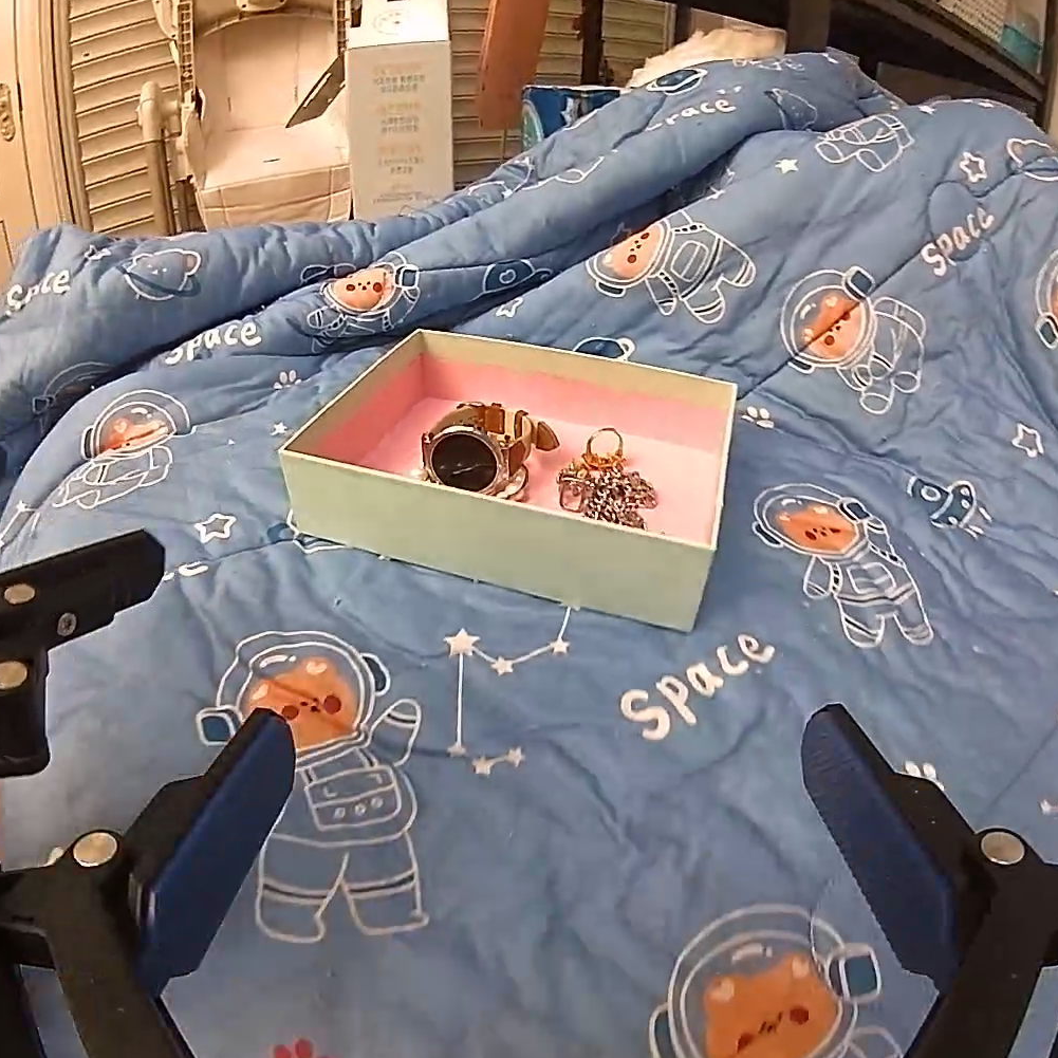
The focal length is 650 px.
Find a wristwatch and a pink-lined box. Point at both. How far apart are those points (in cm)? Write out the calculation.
Wristwatch: at (479, 447), depth ≈ 32.2 cm
Pink-lined box: at (532, 552), depth ≈ 27.0 cm
Offset across the image ≈ 5.7 cm
Depth offset = 32.2 - 27.0 = 5.2 cm
Total distance = sqrt(offset across the image^2 + depth offset^2) = sqrt(5.7^2 + 5.2^2) = 7.7 cm
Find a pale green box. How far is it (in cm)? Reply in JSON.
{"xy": [643, 575], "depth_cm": 26.1}
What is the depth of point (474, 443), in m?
0.32
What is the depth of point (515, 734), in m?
0.23
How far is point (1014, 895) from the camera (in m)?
0.05
